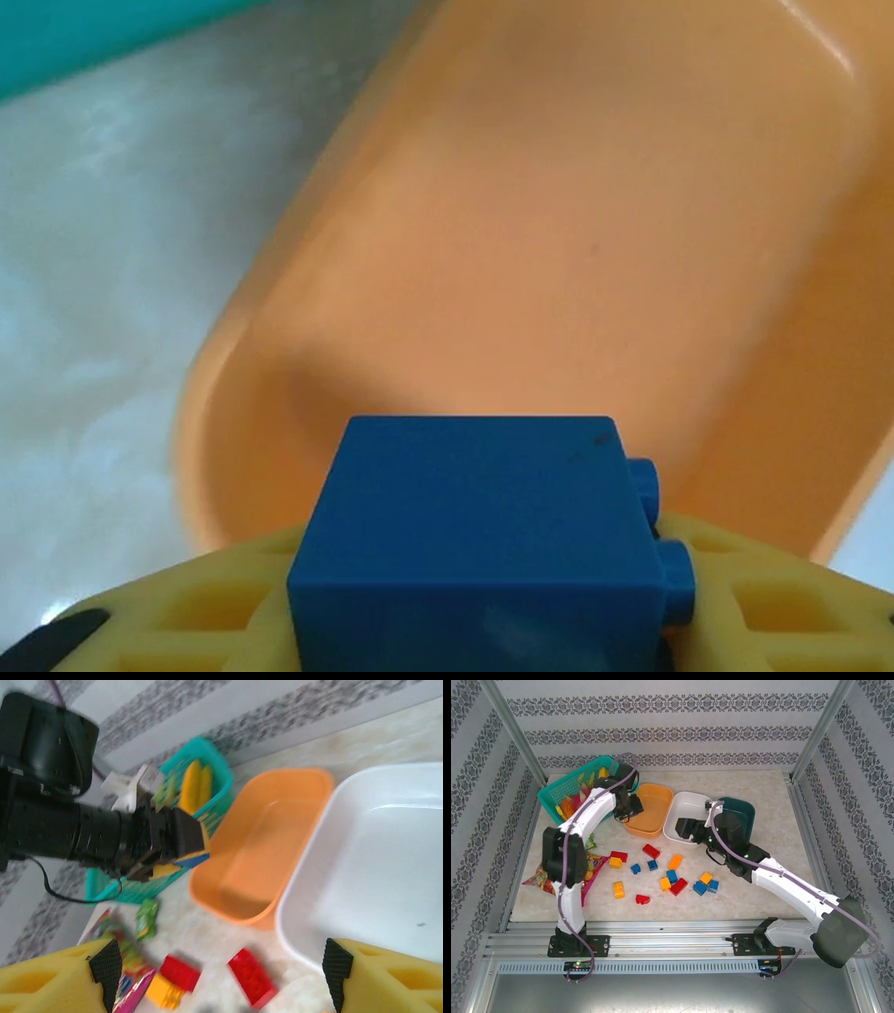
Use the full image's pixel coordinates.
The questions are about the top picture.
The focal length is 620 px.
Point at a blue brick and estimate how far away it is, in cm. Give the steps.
Location: (479, 545)
Endpoints: (296, 555), (659, 555)
Size in the image = 659 - 296 = 363 px
Physical size ≈ 3.7 cm
Distance from the camera = focal length * physical size / size in the image = 620 * 3.7 / 363 = 6.3 cm
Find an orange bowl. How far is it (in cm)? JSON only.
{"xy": [630, 223], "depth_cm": 20.7}
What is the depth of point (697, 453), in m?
0.218
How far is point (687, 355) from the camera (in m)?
0.218
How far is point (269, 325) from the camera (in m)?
0.175
